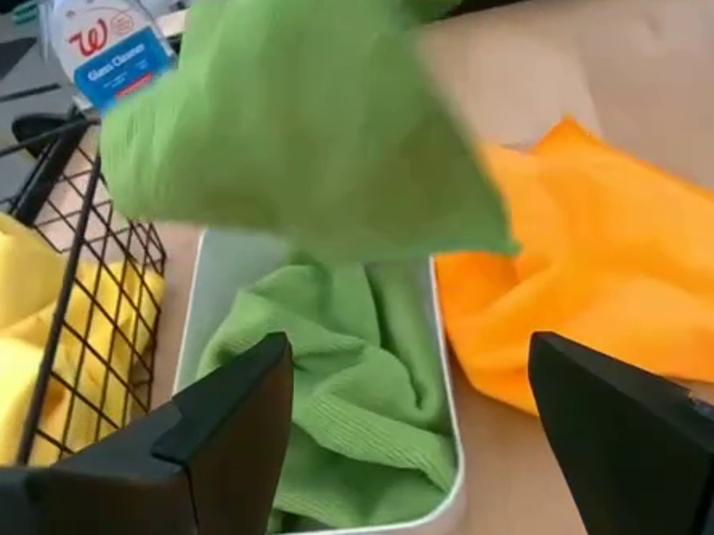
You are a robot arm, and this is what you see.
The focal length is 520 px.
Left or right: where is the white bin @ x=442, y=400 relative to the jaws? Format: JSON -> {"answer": "right"}
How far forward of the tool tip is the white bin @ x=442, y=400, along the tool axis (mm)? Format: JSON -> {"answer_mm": 128}
